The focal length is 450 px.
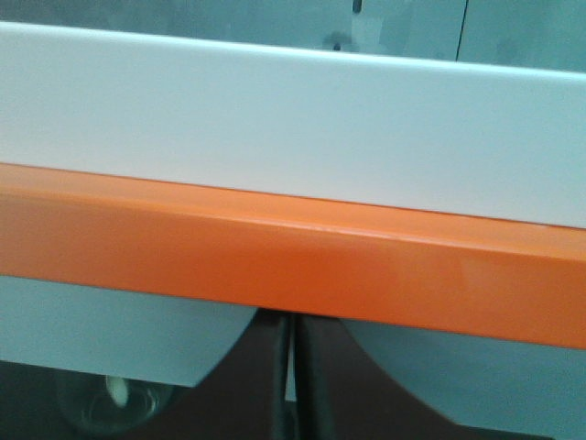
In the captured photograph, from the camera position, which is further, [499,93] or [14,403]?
[14,403]

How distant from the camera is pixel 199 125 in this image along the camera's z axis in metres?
0.117

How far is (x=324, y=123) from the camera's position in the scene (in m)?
0.112

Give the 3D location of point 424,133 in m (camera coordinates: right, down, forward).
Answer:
(0.031, -0.017, 0.111)

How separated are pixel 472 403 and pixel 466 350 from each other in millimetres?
23

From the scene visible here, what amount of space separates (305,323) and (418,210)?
0.045 metres

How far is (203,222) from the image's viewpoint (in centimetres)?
10.2

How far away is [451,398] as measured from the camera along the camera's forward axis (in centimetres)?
16.0

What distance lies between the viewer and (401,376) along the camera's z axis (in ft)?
0.524

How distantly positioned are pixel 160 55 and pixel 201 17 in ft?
2.487

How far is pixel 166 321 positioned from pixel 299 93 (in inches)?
3.63

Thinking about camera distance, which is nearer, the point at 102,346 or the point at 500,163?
the point at 500,163

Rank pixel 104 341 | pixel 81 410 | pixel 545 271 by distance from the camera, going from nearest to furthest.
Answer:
pixel 545 271
pixel 104 341
pixel 81 410

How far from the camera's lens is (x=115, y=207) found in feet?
0.340

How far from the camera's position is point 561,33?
0.714 meters

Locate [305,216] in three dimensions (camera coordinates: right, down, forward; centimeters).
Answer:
(0.2, 0.3, 10.6)

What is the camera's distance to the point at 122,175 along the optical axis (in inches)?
4.94

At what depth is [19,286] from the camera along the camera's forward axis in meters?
0.157

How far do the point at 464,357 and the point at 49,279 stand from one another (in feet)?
0.418

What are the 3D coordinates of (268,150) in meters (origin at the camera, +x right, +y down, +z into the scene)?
(-0.007, -0.014, 0.117)

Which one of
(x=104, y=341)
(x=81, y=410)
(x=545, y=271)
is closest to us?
(x=545, y=271)

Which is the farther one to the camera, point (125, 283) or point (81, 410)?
point (81, 410)

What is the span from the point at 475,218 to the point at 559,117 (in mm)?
30
